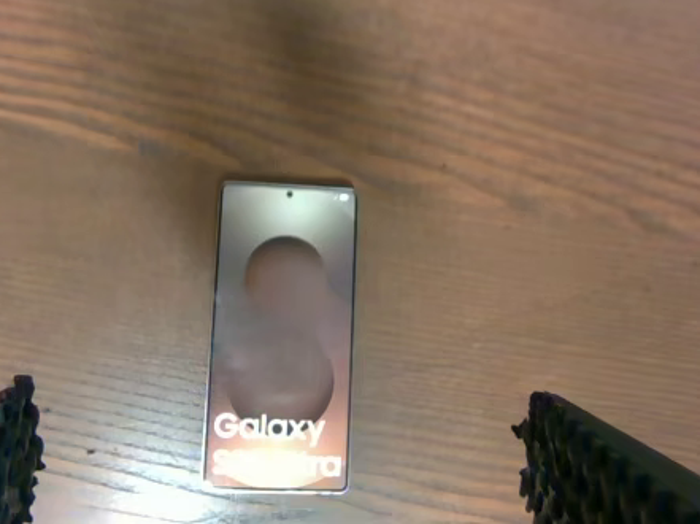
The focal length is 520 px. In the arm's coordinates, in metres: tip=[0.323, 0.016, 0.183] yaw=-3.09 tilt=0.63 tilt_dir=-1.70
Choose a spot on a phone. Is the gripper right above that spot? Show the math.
Phone: at (283, 334)
Going straight down, the gripper lands at: (247, 356)
Error right in the picture ≈ 0.019 m
Error up in the picture ≈ 0.012 m
Picture right, in the arm's axes = (cos(yaw), sin(yaw)) = (cos(-3.09), sin(-3.09)) = (-0.999, -0.052)
Picture up, in the arm's axes = (-sin(yaw), cos(yaw)) = (0.052, -0.999)
Move = error right × picture right + error up × picture up = 0.019 × (-0.999, -0.052) + 0.012 × (0.052, -0.999) = (-0.018, -0.013) m
Target = tip + move = (0.323, 0.016) + (-0.018, -0.013) = (0.305, 0.003) m
Length of the move = √((-0.018)² + (-0.013)²) = 0.022 m
Lined up (within 0.02 m)? 0.022 ≥ 0.02, so no
